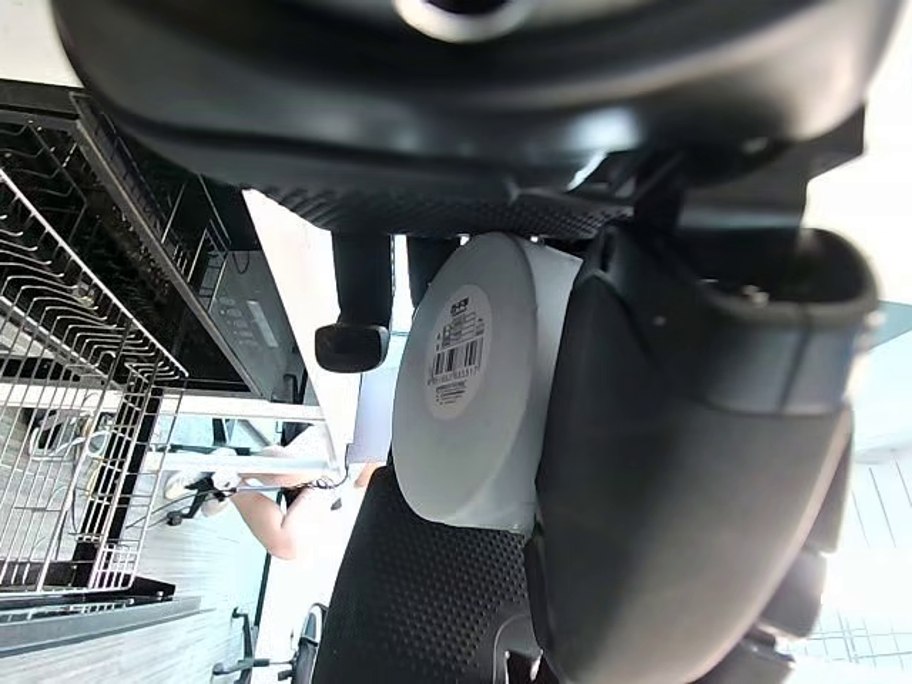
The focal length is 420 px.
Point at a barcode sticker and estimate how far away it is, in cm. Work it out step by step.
Position in the image: (458, 359)
Edge pixels: (449, 417), (469, 285)
Size in the image = sqrt((469 - 449)^2 + (417 - 285)^2) = 134 px
Real size: about 3.0 cm
Distance from the camera = focal length * real size / size in the image = 420 * 3.0 / 134 = 9.4 cm
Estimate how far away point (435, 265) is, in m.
0.13
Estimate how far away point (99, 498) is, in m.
0.58
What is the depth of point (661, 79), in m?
0.04
